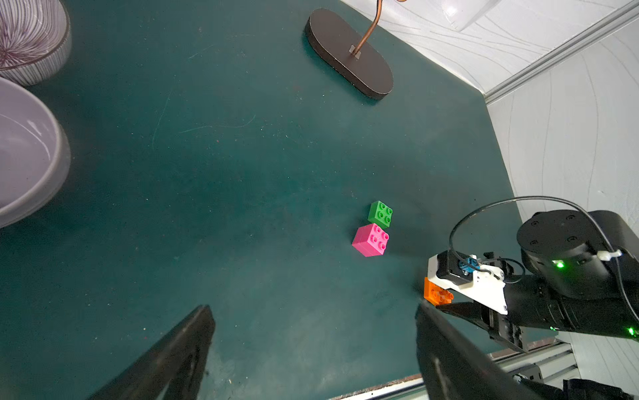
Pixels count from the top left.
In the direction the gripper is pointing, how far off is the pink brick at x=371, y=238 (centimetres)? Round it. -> 19 cm forward.
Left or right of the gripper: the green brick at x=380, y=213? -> The green brick at x=380, y=213? right.
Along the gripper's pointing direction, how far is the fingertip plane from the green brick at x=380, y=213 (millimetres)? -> Estimated 244 mm.
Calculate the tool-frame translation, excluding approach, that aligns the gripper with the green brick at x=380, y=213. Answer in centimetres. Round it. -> Move 10 cm right and 10 cm down.
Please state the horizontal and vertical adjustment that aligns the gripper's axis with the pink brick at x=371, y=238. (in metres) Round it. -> It's 0.08 m right and 0.11 m down.
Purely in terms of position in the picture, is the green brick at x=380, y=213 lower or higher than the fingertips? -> The green brick at x=380, y=213 is higher in the picture.
